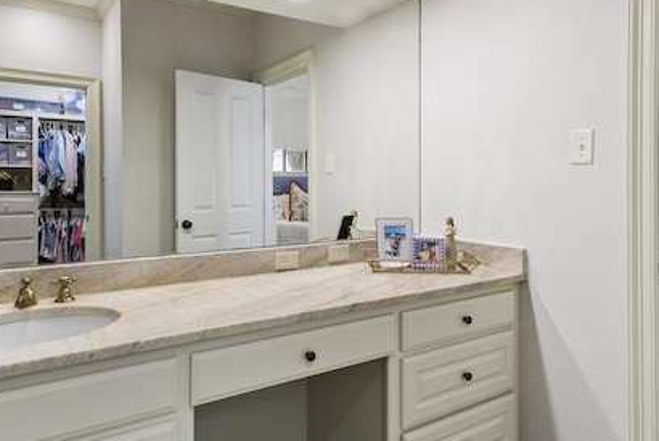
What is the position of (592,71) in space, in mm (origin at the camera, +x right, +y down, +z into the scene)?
(878, -500, 1628)

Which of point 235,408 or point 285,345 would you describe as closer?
point 285,345

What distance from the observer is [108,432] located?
1.07m

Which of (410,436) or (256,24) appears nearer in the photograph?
(410,436)

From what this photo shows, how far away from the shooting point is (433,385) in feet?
5.43

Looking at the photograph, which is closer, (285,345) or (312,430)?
(285,345)

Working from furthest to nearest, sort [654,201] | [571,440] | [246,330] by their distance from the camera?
1. [571,440]
2. [654,201]
3. [246,330]

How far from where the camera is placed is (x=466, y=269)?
1934 mm

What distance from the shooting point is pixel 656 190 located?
58.8 inches

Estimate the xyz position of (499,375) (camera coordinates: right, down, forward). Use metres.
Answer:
(0.63, 0.58, 1.85)

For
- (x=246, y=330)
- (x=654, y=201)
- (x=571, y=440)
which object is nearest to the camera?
(x=246, y=330)

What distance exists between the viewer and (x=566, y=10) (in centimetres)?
169

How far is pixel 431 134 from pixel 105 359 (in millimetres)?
1695

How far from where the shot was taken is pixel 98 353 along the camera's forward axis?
1.02 metres

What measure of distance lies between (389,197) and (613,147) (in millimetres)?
985

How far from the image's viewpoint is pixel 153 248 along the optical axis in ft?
5.56

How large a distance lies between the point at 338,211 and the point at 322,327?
93cm

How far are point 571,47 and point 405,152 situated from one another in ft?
2.76

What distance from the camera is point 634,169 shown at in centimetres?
152

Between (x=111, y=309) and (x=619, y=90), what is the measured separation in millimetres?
1697

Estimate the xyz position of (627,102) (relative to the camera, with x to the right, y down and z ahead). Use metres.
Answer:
(0.93, -0.37, 1.53)

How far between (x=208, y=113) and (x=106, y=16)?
0.47 meters

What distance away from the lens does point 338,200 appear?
2261 millimetres
